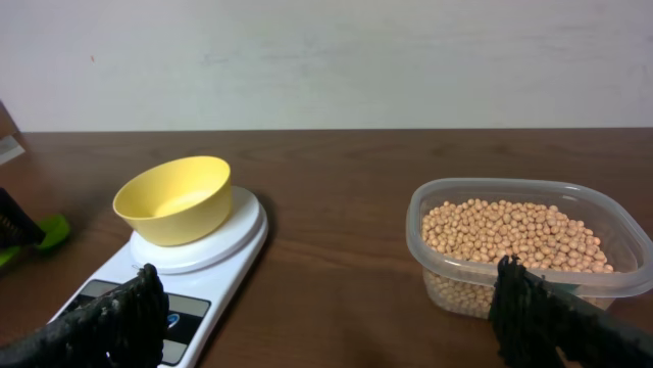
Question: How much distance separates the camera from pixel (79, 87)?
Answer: 29 in

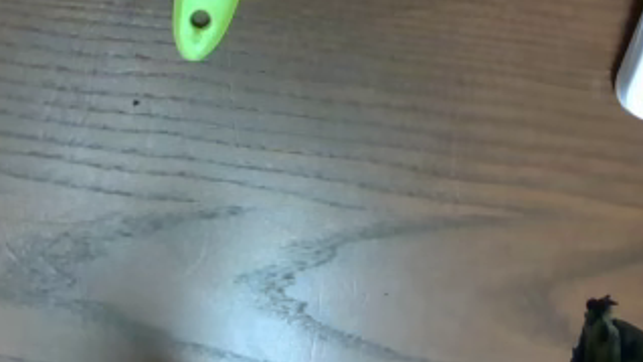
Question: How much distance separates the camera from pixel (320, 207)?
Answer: 10 in

